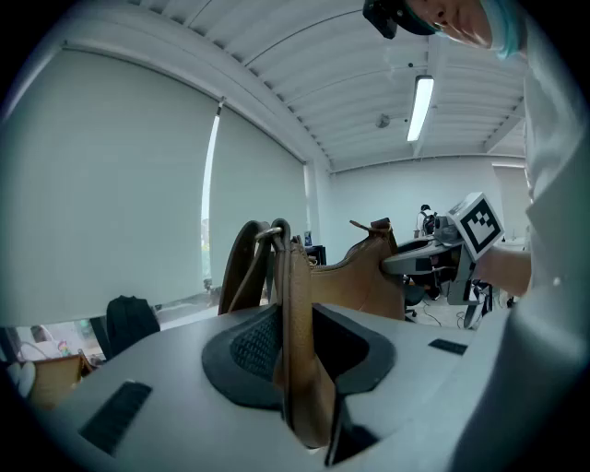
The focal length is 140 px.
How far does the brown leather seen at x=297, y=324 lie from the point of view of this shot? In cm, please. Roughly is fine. 8 centimetres
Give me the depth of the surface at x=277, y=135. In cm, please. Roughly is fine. 172 centimetres
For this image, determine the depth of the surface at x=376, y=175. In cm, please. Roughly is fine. 288 centimetres
